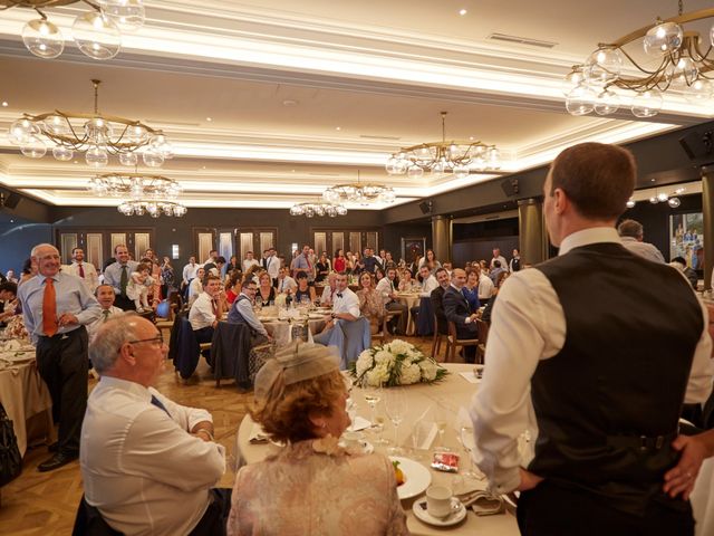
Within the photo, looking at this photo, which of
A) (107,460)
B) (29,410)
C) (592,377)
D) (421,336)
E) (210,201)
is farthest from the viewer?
(210,201)

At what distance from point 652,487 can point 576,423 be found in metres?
0.24

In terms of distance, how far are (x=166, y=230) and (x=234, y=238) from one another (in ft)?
7.22

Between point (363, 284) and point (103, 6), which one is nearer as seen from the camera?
point (103, 6)

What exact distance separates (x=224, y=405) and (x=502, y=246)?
45.5ft

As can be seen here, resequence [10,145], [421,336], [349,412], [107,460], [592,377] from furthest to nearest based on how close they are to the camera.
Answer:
[421,336] → [10,145] → [349,412] → [107,460] → [592,377]

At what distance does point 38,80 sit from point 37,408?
13.0 ft

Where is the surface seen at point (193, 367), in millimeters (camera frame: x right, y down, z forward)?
(-2104, 1286, 6309)

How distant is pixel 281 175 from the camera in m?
13.1

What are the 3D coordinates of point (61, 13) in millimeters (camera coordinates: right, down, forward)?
(-2649, -2279, 4398)

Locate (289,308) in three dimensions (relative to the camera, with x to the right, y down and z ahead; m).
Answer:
(-1.00, 0.60, 7.24)

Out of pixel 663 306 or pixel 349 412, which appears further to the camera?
pixel 349 412

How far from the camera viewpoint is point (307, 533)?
3.58 ft

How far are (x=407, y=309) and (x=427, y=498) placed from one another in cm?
818

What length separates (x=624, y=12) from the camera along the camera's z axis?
4723 millimetres

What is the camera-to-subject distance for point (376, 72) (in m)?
5.17

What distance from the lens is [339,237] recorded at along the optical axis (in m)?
18.3

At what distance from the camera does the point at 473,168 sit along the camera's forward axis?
6992 mm

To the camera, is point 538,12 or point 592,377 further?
point 538,12

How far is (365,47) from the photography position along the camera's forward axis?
200 inches

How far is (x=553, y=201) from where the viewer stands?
1145 millimetres

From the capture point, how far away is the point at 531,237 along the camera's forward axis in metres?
11.0

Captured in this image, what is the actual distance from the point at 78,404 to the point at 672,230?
15090 millimetres
